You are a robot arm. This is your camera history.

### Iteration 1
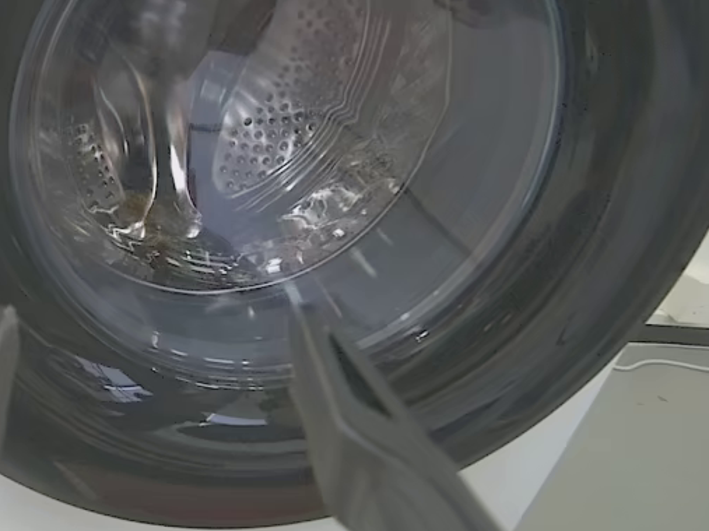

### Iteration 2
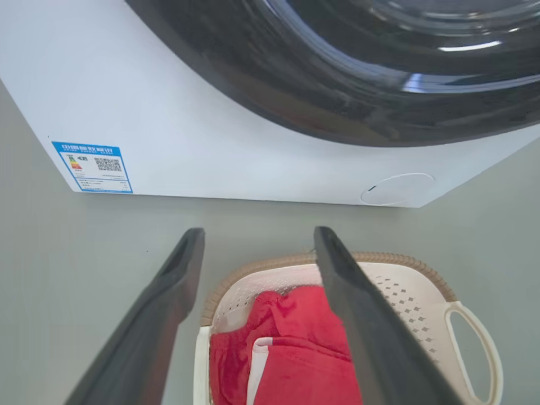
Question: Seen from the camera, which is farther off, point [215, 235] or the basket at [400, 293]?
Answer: point [215, 235]

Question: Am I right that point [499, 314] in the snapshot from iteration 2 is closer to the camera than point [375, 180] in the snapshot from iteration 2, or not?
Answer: no

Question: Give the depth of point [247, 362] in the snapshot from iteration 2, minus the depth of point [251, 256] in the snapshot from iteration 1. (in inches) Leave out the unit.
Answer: -4.7

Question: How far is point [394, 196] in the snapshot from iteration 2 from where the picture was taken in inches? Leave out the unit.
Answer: 18.7

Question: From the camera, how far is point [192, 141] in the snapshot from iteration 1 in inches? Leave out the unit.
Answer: 15.0

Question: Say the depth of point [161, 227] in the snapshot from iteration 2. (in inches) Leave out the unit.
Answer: 15.5

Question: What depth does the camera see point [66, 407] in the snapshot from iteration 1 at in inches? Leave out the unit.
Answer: 14.4

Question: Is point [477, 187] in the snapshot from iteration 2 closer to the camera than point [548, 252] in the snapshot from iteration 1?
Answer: no

